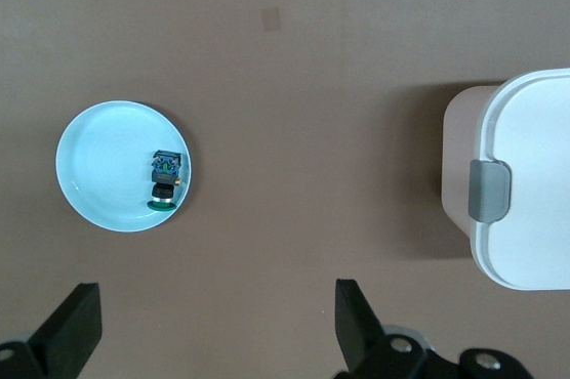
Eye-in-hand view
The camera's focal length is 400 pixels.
The gripper tips — how far from the light blue plate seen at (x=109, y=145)?
16.9 inches.
